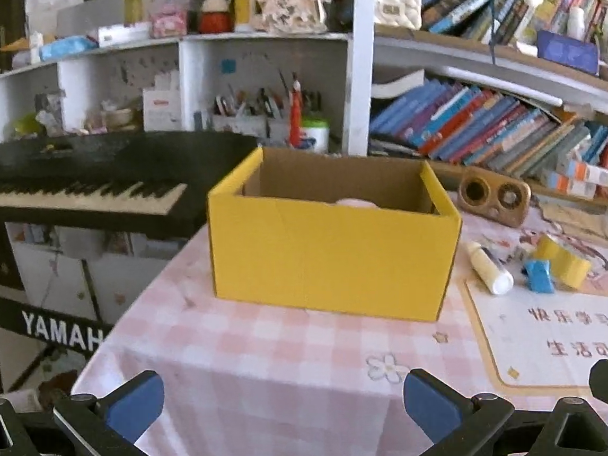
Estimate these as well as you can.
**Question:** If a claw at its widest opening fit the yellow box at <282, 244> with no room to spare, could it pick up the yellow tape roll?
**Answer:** Yes

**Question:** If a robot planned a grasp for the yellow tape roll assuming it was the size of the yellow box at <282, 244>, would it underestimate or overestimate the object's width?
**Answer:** Overestimate

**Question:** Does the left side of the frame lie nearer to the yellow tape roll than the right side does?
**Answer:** No

